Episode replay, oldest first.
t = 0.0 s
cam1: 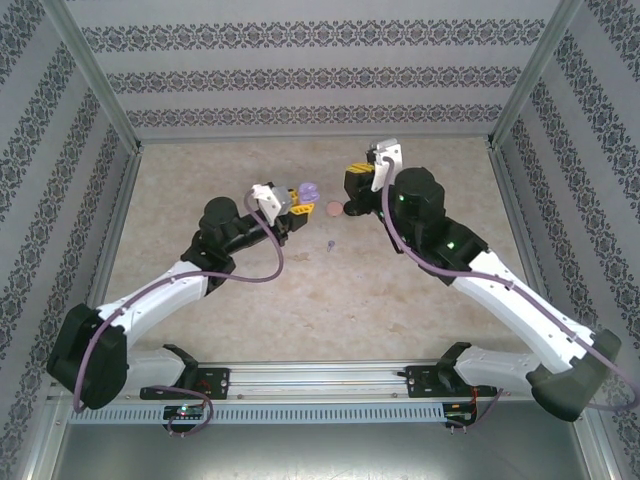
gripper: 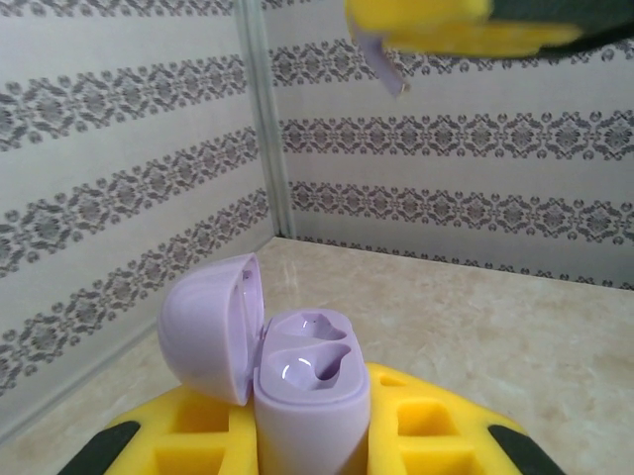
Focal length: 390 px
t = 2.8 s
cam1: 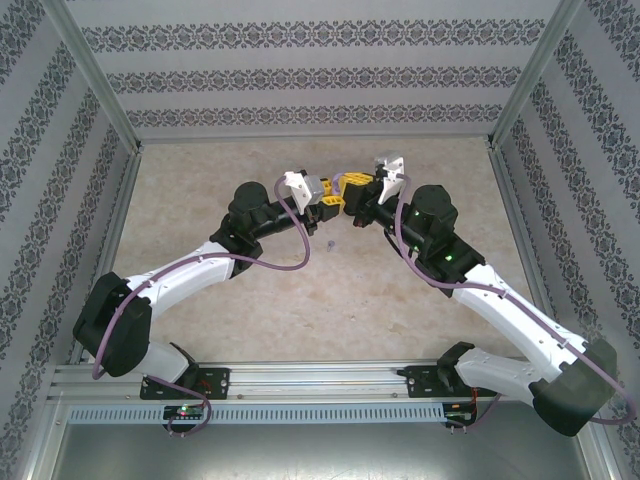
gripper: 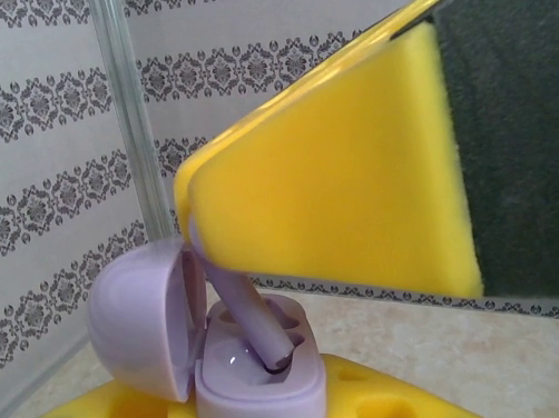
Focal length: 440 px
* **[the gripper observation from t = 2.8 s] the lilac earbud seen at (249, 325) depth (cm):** 7
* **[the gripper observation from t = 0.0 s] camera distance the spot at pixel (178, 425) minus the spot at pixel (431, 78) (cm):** -56
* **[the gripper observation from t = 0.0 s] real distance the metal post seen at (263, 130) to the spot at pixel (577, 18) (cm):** 76
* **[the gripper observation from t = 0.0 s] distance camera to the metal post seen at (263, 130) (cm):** 81
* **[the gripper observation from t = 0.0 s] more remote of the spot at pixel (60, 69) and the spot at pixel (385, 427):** spot at pixel (60, 69)
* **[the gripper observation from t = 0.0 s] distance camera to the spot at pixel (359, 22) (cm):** 11
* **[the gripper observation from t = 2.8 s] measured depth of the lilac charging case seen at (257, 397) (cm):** 6
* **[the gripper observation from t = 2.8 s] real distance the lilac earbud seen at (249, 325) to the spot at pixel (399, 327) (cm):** 56
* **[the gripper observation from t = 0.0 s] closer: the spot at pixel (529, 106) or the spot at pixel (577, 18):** spot at pixel (577, 18)
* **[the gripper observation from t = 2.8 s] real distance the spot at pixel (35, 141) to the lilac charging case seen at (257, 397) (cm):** 63
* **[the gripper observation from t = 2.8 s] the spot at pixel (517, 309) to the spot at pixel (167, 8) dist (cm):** 66
